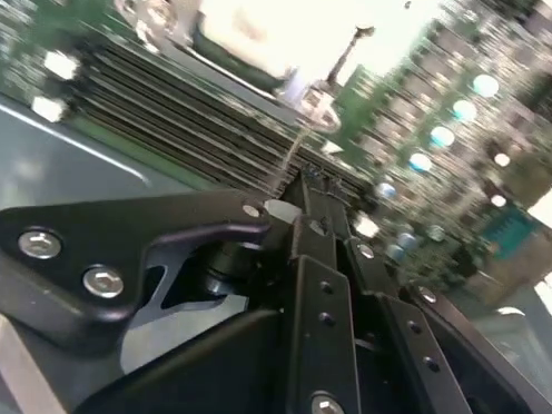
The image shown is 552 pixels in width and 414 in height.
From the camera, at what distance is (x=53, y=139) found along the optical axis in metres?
0.197

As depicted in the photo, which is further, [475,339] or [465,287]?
[465,287]

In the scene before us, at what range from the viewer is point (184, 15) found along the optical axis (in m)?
0.172

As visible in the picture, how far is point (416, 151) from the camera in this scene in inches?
7.93

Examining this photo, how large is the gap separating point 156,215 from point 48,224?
2.2 cm

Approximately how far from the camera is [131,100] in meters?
0.194

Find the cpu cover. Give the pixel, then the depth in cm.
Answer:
(157, 7), 17.1 cm

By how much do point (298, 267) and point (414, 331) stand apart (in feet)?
0.092

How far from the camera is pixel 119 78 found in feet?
0.620

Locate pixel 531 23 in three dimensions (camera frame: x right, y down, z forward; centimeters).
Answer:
(9.2, -6.6, 15.8)

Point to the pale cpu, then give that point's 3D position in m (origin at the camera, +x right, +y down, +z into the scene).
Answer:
(263,7), at (-0.005, -0.075, 0.168)

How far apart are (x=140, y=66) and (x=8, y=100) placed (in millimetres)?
64

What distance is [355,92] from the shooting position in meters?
0.191

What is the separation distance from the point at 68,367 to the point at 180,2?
0.145 meters

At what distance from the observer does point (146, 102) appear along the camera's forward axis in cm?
19.5

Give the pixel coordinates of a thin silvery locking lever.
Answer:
(292,153)

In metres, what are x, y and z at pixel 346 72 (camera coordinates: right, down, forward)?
(0.029, -0.055, 0.183)

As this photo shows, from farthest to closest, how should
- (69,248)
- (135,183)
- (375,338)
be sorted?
1. (135,183)
2. (375,338)
3. (69,248)

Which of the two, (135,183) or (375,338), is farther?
(135,183)

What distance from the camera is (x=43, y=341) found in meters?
0.067
